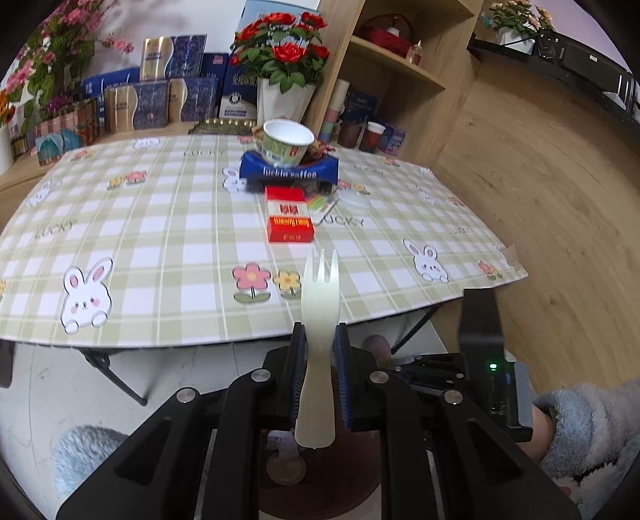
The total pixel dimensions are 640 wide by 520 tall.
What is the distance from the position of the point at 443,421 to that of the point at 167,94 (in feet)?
3.04

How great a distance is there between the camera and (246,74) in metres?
0.53

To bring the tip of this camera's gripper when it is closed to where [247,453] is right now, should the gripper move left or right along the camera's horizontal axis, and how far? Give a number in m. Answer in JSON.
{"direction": "left", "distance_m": 0.017}

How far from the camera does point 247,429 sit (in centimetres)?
5.4

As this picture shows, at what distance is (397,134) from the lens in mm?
846

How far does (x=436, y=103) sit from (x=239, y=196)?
2.656 feet

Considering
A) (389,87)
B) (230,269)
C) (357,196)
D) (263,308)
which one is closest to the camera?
(263,308)

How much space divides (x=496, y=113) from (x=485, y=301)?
876 millimetres

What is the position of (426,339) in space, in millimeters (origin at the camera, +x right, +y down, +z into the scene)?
(434, 294, 894)

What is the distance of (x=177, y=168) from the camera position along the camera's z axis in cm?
38.0

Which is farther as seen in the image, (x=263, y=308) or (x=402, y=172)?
(x=402, y=172)

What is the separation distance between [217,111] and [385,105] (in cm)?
72.6

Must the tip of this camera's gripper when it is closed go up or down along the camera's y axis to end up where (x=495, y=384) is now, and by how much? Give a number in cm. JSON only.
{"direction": "down", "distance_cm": 3.9}

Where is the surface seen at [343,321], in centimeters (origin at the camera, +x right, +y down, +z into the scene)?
(2.6, 5.8, 25.5)

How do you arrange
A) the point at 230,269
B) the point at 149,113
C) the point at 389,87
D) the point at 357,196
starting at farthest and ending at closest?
1. the point at 389,87
2. the point at 149,113
3. the point at 357,196
4. the point at 230,269

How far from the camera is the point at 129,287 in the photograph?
202mm

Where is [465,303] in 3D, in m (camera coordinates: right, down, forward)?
(0.099, 0.025, 0.143)

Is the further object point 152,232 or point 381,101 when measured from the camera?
point 381,101

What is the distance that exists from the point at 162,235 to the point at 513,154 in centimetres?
94.9

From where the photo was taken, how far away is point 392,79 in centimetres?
84.2

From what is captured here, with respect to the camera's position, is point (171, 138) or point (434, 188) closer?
point (171, 138)

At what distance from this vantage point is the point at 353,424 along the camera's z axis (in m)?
0.06

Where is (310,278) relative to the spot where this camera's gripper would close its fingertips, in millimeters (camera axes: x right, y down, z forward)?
(-5, -27, 22)

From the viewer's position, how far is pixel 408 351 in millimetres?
831

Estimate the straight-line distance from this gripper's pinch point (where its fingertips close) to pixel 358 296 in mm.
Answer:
163

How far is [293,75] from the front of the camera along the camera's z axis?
1.556 feet

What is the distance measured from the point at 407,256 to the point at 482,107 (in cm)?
77.0
